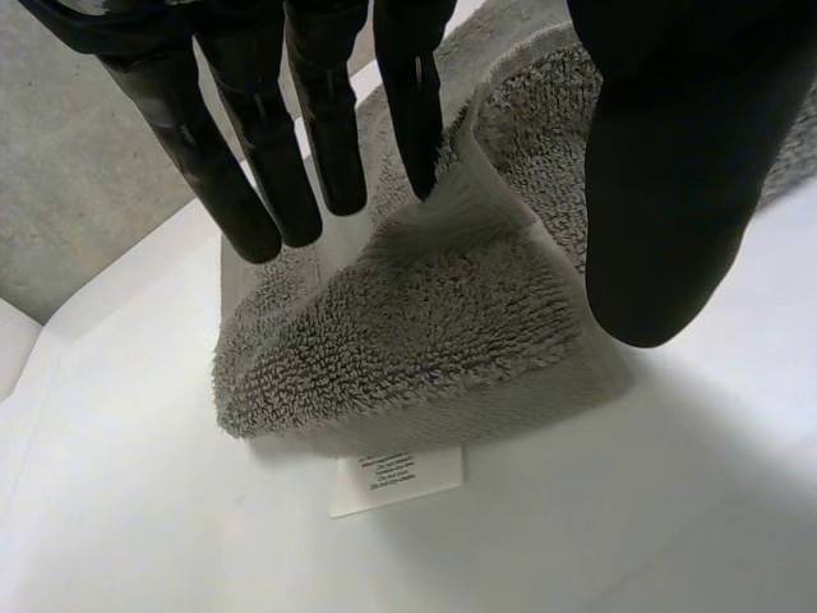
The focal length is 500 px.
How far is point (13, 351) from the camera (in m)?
0.452
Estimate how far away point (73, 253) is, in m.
0.525
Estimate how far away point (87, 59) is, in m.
0.455
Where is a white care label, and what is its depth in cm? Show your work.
Position in the image: (370, 482)
Opposite edges: (393, 455), (397, 501)
Span in the image = sqrt((397 - 393)**2 + (501 - 455)**2) = 46 px
Physical span ~ 1.5 cm
Distance = focal length * physical span / span in the image = 500 * 1.5 / 46 = 16.3 cm
